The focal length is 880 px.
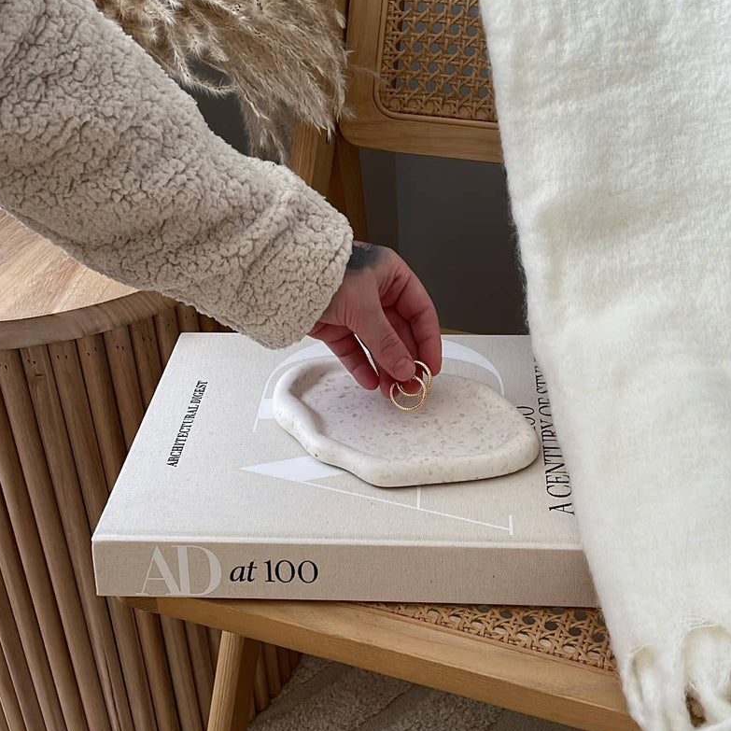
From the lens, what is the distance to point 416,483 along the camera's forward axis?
47 centimetres

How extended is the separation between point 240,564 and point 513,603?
14 centimetres

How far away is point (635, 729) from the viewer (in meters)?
0.41

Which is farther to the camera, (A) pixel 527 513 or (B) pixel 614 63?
(B) pixel 614 63

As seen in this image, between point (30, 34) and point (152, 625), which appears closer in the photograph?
point (30, 34)

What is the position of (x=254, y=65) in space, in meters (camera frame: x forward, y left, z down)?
(0.64, 0.08, -0.22)

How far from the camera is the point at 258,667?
0.86 meters

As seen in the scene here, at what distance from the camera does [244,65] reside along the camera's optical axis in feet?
2.10

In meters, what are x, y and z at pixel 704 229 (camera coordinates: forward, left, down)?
(0.50, -0.19, -0.08)

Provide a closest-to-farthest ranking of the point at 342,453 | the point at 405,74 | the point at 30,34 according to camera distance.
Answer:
the point at 30,34
the point at 342,453
the point at 405,74

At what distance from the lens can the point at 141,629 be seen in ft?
2.47

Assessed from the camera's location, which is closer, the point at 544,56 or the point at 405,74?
the point at 544,56

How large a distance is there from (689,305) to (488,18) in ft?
0.78

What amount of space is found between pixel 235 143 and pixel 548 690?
714 millimetres

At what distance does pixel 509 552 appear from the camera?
436 mm

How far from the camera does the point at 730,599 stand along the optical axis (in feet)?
1.17

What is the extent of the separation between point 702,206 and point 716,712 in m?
0.29

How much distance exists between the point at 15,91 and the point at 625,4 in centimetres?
38

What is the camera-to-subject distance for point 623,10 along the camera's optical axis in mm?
554

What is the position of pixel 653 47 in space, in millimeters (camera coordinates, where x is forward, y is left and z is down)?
(549, -180, -200)

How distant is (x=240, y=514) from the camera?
0.46 m

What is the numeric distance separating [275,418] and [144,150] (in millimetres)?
181

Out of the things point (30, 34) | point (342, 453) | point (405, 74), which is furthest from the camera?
point (405, 74)
